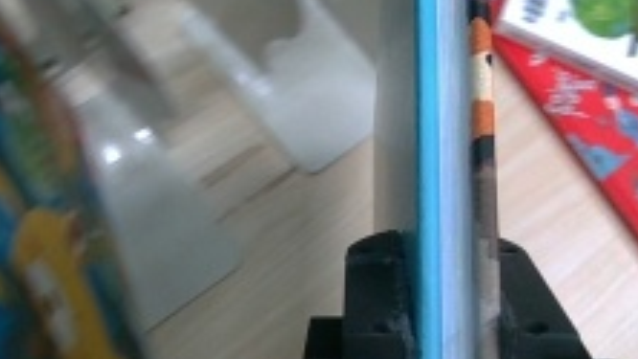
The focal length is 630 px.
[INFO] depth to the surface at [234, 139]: 0.398 m
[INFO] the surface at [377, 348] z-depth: 0.078 m
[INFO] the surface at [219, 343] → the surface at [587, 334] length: 0.226 m
